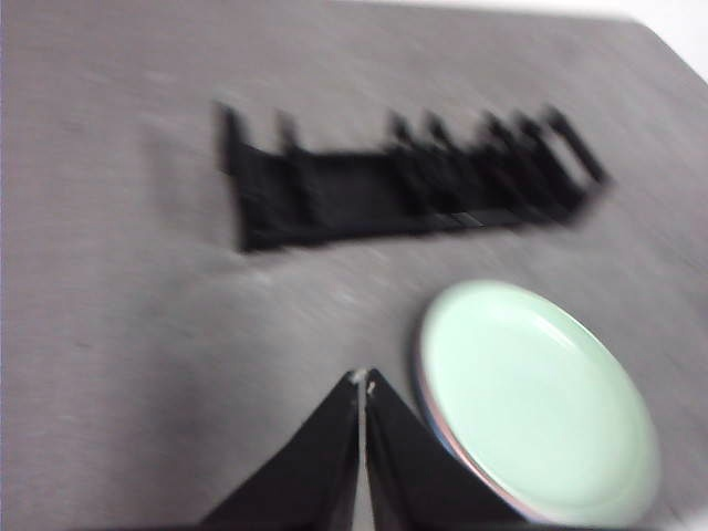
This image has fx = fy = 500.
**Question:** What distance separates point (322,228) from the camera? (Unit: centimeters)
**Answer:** The distance from the camera to point (322,228) is 48.6 centimeters.

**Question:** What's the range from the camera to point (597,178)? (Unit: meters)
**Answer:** Seen from the camera, point (597,178) lies at a depth of 0.561 meters.

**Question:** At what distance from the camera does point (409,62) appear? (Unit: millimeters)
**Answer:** In this image, the depth of point (409,62) is roughly 742 millimeters.

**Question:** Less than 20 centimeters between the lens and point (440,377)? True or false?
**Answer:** false

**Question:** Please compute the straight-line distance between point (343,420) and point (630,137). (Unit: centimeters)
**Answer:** Measured point to point, point (343,420) and point (630,137) are 81.9 centimeters apart.

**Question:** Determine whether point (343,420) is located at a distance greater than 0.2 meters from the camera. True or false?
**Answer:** false

